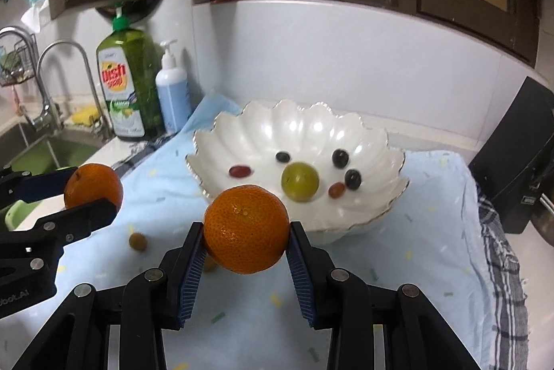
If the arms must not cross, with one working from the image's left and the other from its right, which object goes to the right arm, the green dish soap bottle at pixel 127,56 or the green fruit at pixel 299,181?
the green fruit
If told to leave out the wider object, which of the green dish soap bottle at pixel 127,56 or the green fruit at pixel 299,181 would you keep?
the green fruit
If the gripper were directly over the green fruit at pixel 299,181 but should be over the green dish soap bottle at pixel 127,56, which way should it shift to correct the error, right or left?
left
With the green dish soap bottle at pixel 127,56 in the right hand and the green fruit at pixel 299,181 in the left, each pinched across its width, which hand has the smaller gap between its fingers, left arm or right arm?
left arm
